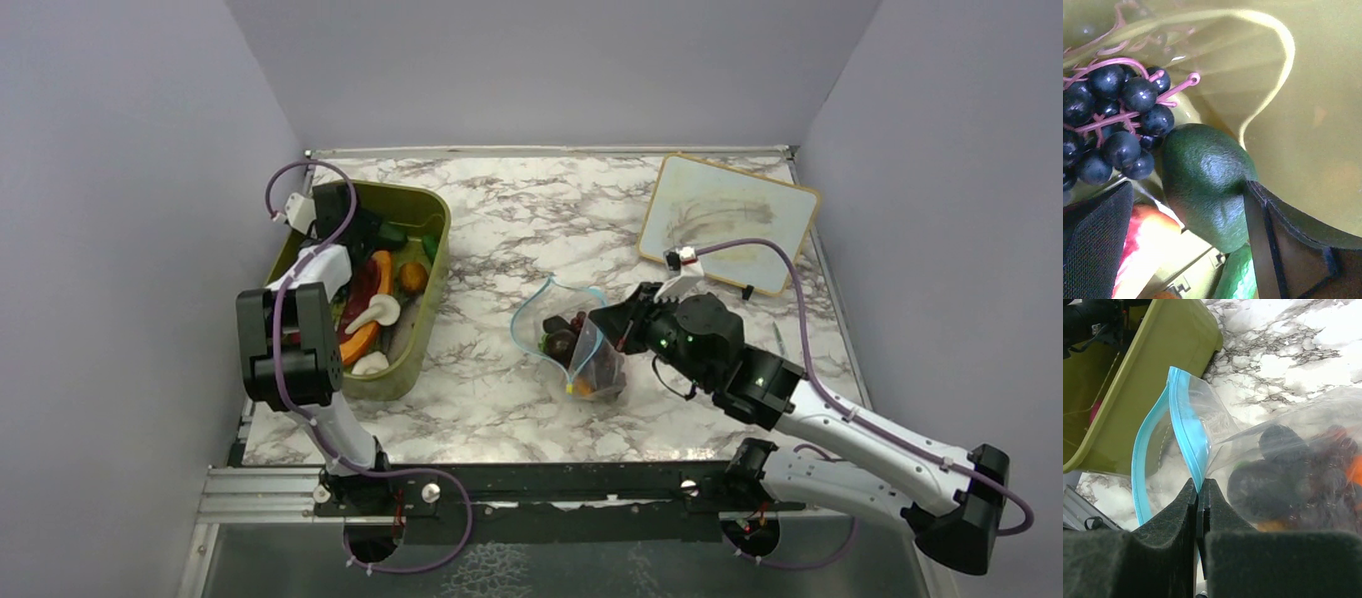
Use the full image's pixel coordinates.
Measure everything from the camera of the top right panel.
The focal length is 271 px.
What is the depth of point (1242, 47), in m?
0.109
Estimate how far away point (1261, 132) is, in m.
0.157
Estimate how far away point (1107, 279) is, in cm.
10.6
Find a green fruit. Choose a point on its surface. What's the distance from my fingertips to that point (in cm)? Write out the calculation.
Where the fingertips would meet: pixel (1187, 186), depth ~ 14.9 cm
Green fruit: pixel (1205, 181), depth ~ 15.0 cm
Forward = object depth - fingertip depth = 15.0 - 14.9 = 0.1 cm
Right of the fingertips ~ 1.0 cm
Down from the fingertips ~ -0.3 cm
Distance = sqrt(forward**2 + right**2 + down**2) = sqrt(0.1**2 + 1.0**2 + (-0.3)**2) = 1.0 cm
